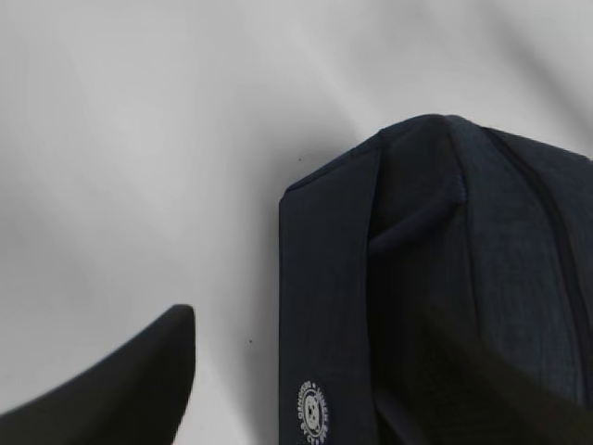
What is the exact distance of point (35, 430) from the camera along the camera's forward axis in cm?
6.3

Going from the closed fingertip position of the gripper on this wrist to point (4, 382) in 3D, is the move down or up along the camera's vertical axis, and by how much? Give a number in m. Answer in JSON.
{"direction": "down", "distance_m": 0.068}

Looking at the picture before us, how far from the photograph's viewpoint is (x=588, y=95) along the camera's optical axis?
20.00 inches

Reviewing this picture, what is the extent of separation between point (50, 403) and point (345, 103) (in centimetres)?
34.7

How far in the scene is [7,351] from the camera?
267 millimetres

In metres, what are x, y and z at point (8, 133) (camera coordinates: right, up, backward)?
(-0.189, 0.048, -0.302)

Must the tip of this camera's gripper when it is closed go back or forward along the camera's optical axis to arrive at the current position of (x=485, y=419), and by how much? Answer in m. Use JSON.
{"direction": "back", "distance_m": 0.041}

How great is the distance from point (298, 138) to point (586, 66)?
0.375 metres

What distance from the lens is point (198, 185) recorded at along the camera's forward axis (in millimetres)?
328

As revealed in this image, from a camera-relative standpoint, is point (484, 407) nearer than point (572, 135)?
Yes

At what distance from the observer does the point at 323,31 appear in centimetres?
40.3

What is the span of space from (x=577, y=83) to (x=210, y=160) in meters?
0.424

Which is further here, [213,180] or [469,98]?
[469,98]

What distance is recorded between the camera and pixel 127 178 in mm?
315

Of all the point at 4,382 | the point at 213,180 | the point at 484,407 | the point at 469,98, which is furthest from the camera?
the point at 469,98

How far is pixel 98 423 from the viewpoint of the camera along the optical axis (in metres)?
0.065

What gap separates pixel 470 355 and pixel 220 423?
0.237 metres

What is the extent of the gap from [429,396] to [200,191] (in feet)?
0.815

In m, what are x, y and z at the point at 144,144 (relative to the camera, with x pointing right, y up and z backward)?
(-0.108, 0.045, -0.326)

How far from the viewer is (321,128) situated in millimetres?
372

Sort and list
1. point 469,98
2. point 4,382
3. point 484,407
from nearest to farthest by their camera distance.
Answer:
point 484,407 < point 4,382 < point 469,98

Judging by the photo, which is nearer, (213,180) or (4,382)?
(4,382)

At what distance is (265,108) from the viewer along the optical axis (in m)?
0.363

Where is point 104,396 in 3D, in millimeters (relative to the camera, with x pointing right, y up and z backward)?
(-31, -30, -74)

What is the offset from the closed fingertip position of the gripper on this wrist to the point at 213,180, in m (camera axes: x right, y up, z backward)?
(-0.063, 0.051, -0.212)

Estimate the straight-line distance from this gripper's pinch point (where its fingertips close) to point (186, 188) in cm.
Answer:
22.4

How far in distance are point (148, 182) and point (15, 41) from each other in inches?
5.34
